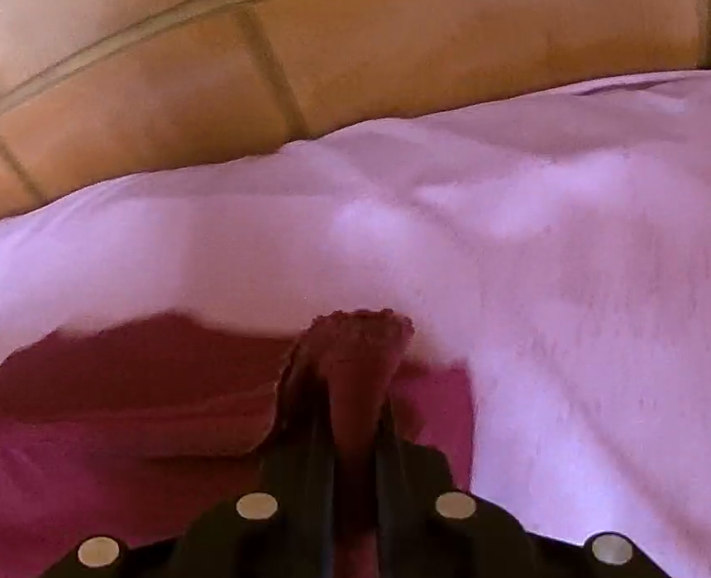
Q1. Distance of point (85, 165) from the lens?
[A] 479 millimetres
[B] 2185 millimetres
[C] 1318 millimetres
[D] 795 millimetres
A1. A

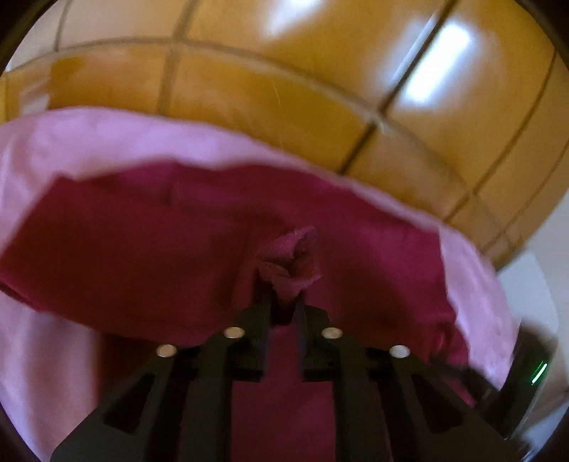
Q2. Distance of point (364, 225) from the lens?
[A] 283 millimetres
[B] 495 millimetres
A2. A

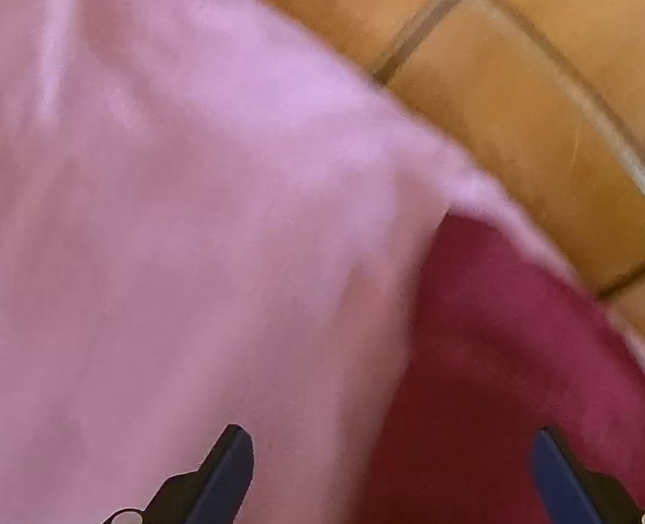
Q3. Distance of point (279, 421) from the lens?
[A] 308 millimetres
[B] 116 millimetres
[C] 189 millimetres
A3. C

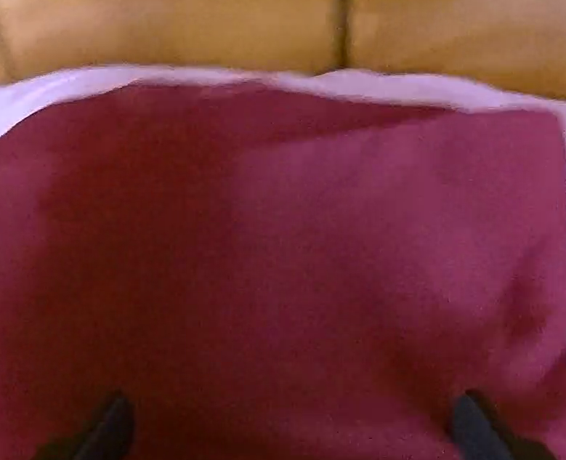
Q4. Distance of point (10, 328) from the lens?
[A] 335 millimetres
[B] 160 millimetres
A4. B

